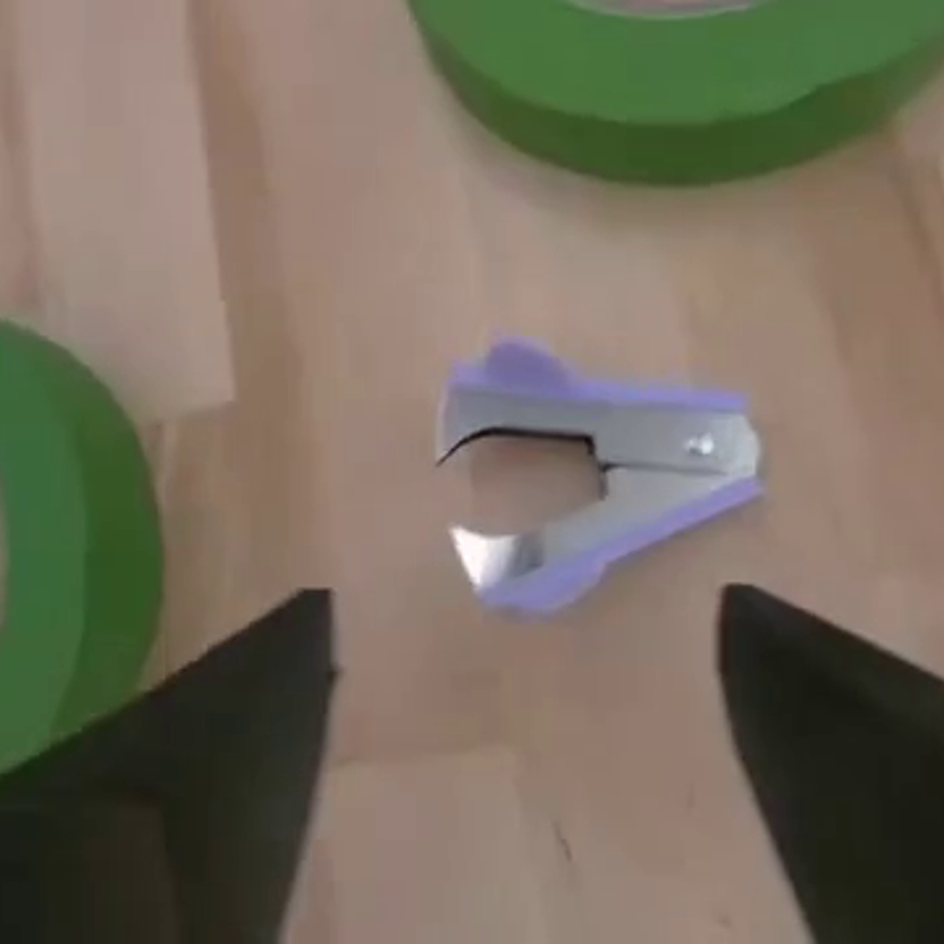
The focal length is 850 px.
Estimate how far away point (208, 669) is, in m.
0.080
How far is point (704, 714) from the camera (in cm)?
15.8
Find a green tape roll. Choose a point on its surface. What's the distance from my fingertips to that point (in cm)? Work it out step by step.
Where the fingertips would meet: pixel (535, 623), depth ≈ 10.9 cm
Green tape roll: pixel (706, 95), depth ≈ 14.4 cm
Forward = object depth - fingertip depth = 14.4 - 10.9 = 3.5 cm
Right of the fingertips ≈ 3.3 cm
Down from the fingertips ≈ -8.4 cm
Distance = √(forward² + right² + down²) = √(3.5² + 3.3² + (-8.4)²) = 9.7 cm
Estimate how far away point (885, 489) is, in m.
0.152
